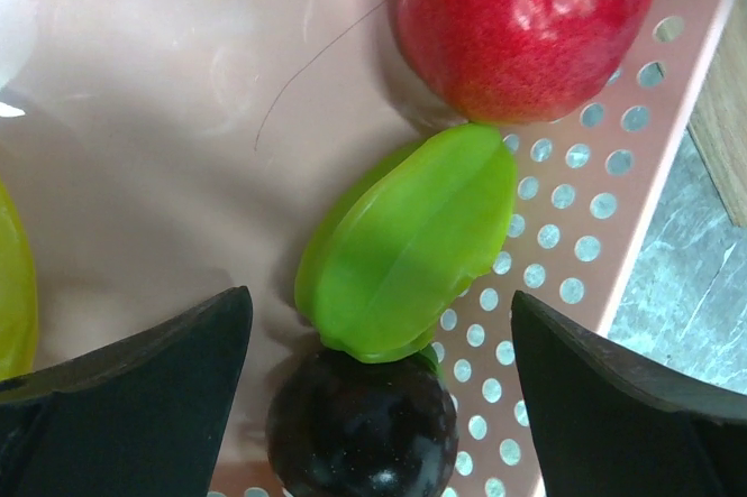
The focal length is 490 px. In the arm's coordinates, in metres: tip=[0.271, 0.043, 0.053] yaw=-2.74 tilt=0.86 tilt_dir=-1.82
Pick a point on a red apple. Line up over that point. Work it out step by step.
Red apple: at (515, 38)
Spot straight below the gripper: (379, 301)
Error right in the picture ≈ 0.027 m
Error up in the picture ≈ 0.076 m
Picture right, in the arm's axes = (cos(yaw), sin(yaw)) = (cos(-2.74), sin(-2.74)) = (-0.920, -0.391)
Picture up, in the arm's axes = (-sin(yaw), cos(yaw)) = (0.391, -0.920)
Move = error right × picture right + error up × picture up = 0.027 × (-0.920, -0.391) + 0.076 × (0.391, -0.920) = (0.005, -0.080) m
Goal = tip + move = (0.271, 0.043) + (0.005, -0.080) = (0.276, -0.037) m
Length of the move = √(0.005² + (-0.080)²) = 0.080 m
Lined up before moving (within 0.02 m)? 0.080 ≥ 0.02, so no
